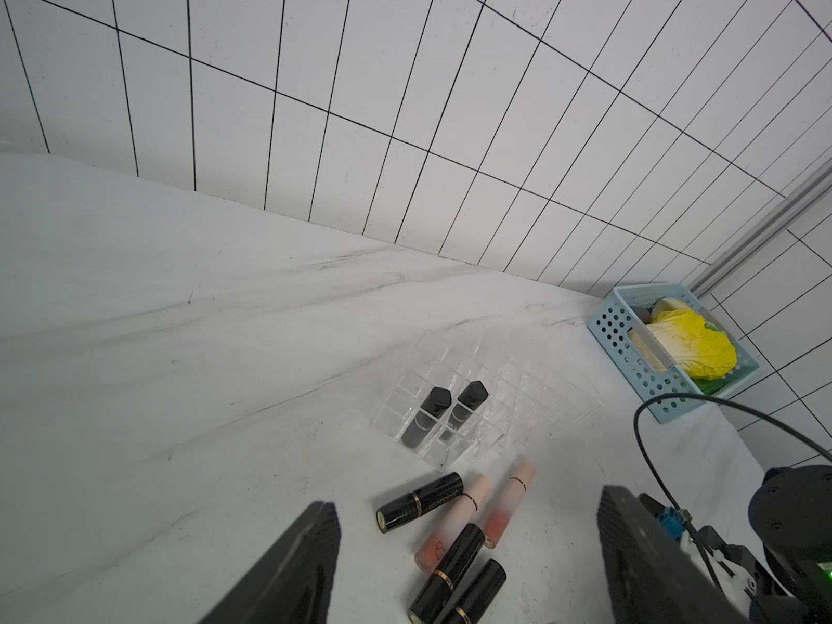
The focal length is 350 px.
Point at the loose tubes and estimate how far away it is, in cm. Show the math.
Position in the image: (419, 500)
Edge pixels: (377, 522), (462, 481)
Size in the image = √((462 − 377)² + (522 − 481)²) = 94 px
True size ≈ 8.1 cm
Depth = focal length × true size / size in the image = 350 × 8.1 / 94 = 30.2 cm
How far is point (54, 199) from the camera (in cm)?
33.6
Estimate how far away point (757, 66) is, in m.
0.47
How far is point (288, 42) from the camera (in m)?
0.36
